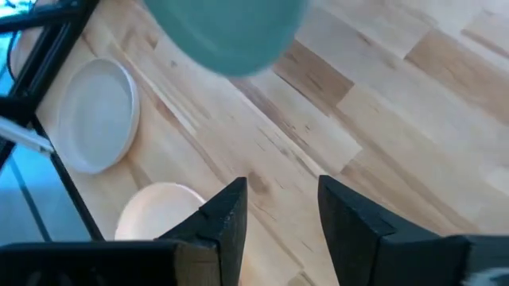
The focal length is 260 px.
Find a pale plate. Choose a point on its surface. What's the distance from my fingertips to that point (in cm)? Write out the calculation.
Where the fingertips would meet: at (283, 187), depth ≈ 10.9 cm
Pale plate: at (99, 106), depth ≈ 43.5 cm
Forward = object depth − fingertip depth = 43.5 − 10.9 = 32.6 cm
Right of the fingertips ≈ -28.1 cm
Down from the fingertips ≈ -8.2 cm
Distance = √(forward² + right² + down²) = √(32.6² + (-28.1)² + (-8.2)²) = 43.8 cm
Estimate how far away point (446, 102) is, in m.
0.232
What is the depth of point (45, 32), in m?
0.493
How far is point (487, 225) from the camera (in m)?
0.213
